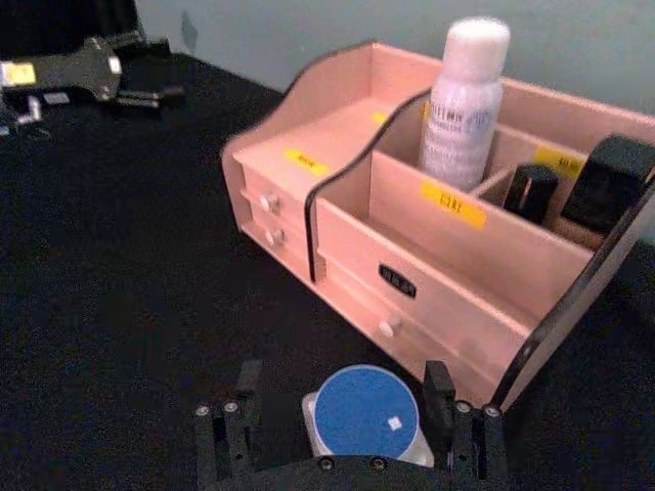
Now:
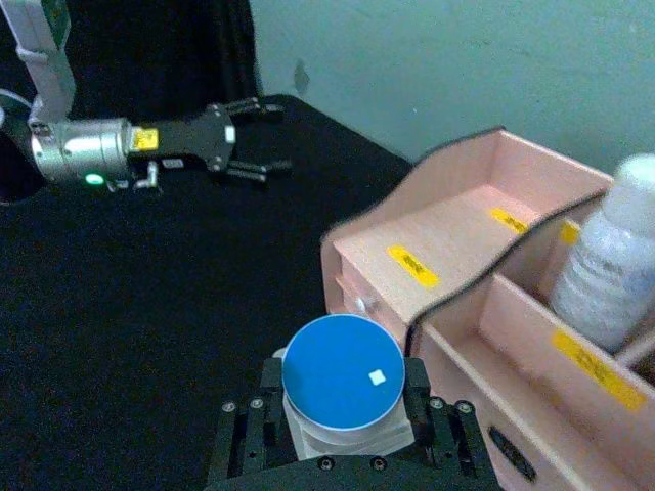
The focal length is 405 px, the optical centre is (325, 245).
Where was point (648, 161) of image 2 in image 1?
[467, 23]
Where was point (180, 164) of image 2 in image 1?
[65, 99]
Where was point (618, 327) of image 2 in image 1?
[469, 172]
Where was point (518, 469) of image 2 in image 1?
[402, 291]
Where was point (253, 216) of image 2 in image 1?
[155, 161]
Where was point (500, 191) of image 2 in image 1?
[379, 100]
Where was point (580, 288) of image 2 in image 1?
[437, 145]
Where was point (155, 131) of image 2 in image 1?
[29, 65]
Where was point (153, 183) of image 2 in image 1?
[36, 118]
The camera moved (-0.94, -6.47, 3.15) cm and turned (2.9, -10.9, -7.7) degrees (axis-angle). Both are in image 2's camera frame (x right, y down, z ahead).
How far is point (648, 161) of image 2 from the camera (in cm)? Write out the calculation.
Match in image 1: (467, 23)
Lens distortion: small
Without the rotation = (467, 23) rotated by (-2.9, 10.9, 7.7) degrees = (586, 57)
Parallax in y = 57 − 161 = -104 px
Pixels from centre = 57 − 245 = -188 px
Depth = (focal length × move down − pixels from centre × move ahead) / parallax = (405 × (-6.47) − (-188) × 3.15) / (-104) = (-2620.35 − (-592.2)) / (-104) = -2028.15 / (-104) = 19.5 cm
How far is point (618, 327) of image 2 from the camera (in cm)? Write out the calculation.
Match in image 1: (469, 172)
Lens distortion: small
Without the rotation = (469, 172) rotated by (-2.9, 10.9, 7.7) degrees = (570, 214)
Parallax in y = 214 − 327 = -113 px
Pixels from centre = 214 − 245 = -31 px
Depth = (focal length × move down − pixels from centre × move ahead) / parallax = (405 × (-6.47) − (-31) × 3.15) / (-113) = (-2620.35 − (-97.65)) / (-113) = -2522.7 / (-113) = 22.3 cm
